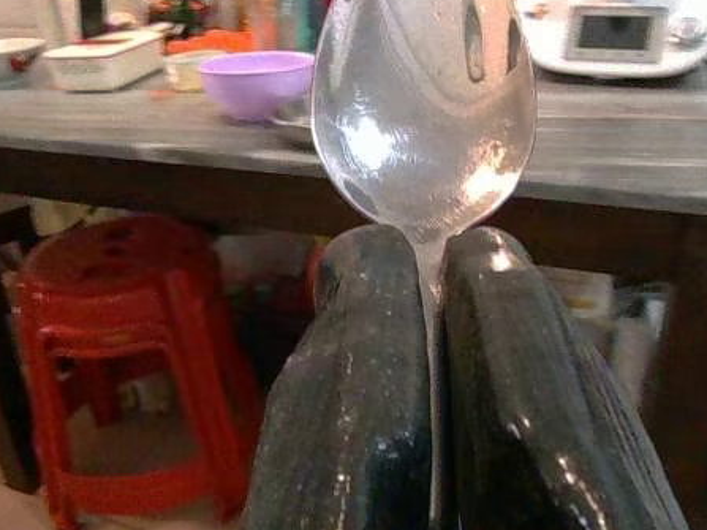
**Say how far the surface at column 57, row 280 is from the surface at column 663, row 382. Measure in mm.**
~770 millimeters

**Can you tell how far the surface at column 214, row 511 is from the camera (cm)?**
~108.3 centimeters

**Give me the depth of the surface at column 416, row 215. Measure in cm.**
~11.3 centimeters

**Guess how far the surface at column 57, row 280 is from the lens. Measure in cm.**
~90.6 centimeters

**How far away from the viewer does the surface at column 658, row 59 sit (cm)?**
~76.5 centimeters

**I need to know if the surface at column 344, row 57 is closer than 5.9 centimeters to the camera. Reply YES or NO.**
NO

